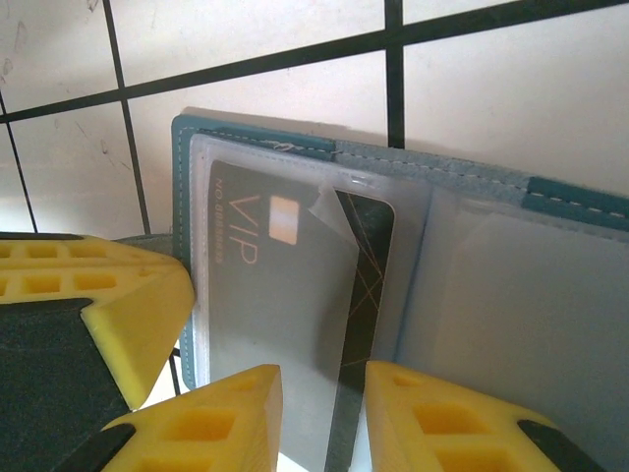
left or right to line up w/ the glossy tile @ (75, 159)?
Left
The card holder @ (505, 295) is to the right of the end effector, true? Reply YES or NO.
YES
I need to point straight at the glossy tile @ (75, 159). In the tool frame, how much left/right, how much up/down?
Left: 4.1 inches, up: 1.2 inches
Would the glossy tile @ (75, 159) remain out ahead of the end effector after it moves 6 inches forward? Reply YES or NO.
NO
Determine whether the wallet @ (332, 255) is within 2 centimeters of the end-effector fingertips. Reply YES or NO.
NO
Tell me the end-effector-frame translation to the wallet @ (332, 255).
Right: 0.1 inches, up: 1.1 inches, forward: 0.4 inches
